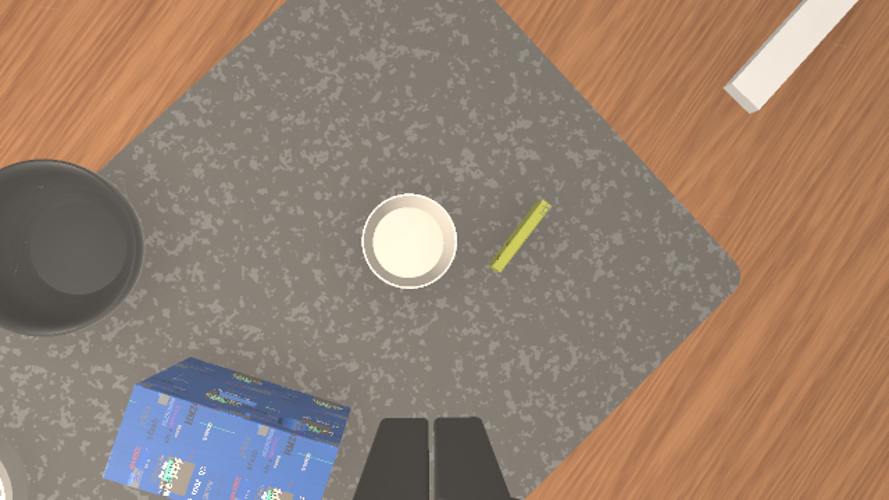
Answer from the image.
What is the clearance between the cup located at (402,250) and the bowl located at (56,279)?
About 13.9 cm
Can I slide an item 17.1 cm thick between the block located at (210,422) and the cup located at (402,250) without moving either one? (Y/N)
N
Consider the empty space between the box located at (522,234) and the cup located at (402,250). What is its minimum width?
About 3.1 cm
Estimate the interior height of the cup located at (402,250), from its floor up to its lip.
About 5.8 cm
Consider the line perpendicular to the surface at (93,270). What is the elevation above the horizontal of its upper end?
About 90 degrees
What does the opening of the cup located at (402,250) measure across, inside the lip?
About 5.5 cm
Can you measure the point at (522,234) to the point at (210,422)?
About 22.3 cm
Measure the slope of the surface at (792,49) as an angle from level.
About 0 degrees
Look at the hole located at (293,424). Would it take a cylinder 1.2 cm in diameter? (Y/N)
Y
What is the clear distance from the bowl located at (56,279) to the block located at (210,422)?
About 4.9 cm
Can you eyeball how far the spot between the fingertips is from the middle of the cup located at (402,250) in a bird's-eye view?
About 4.1 cm
